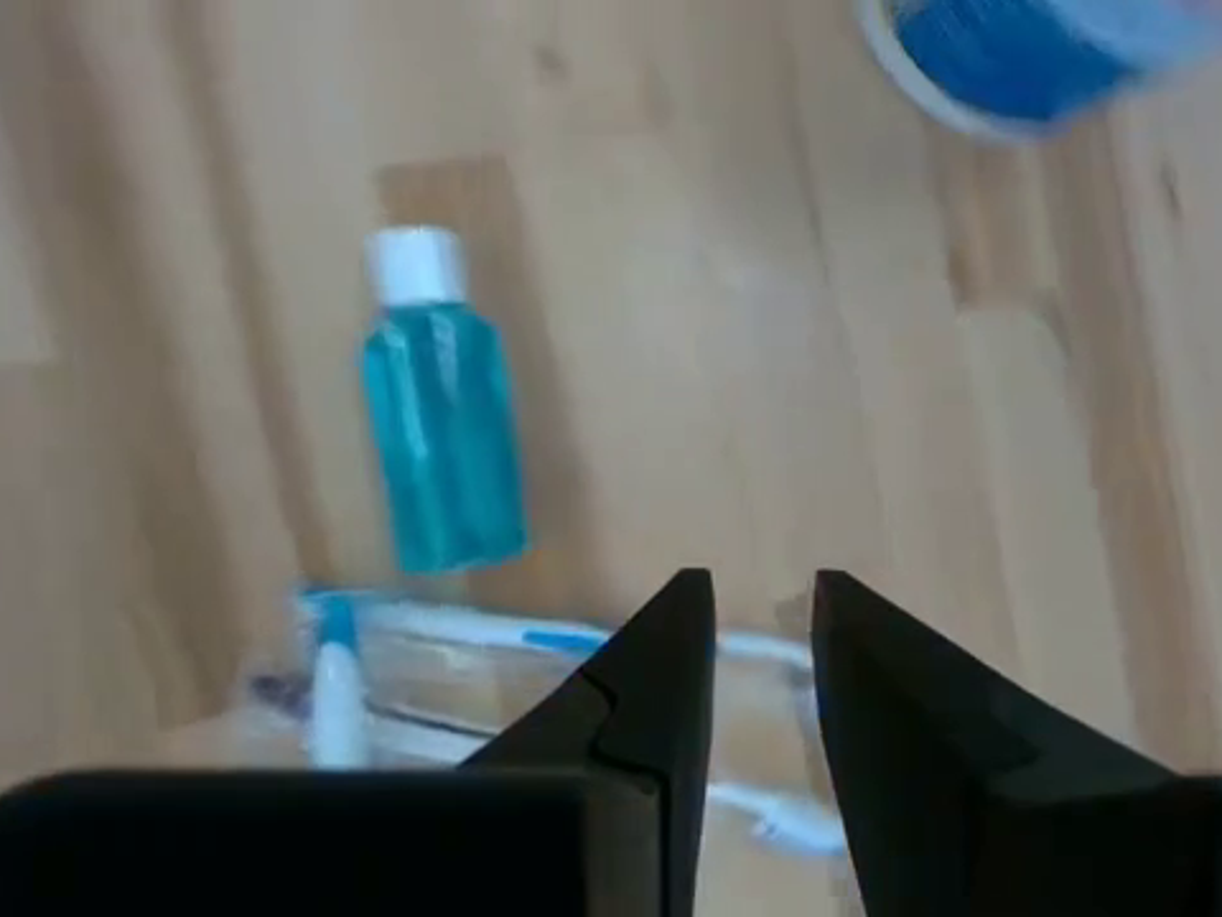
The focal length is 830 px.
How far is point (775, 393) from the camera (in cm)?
26.4
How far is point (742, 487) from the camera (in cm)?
26.1
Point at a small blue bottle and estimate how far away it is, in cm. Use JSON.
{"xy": [434, 352], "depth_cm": 21.8}
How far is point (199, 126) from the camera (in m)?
0.216
